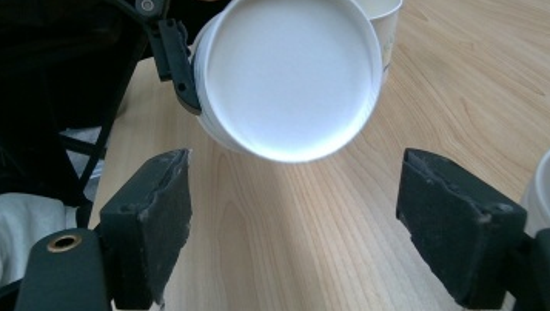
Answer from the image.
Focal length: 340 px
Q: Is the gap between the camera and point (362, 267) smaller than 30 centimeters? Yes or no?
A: Yes.
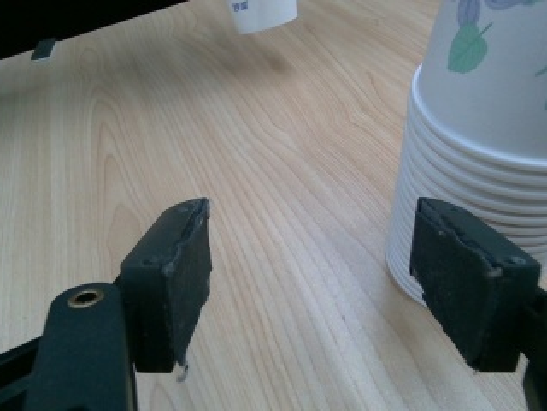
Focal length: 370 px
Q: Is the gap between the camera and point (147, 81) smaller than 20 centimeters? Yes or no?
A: No.
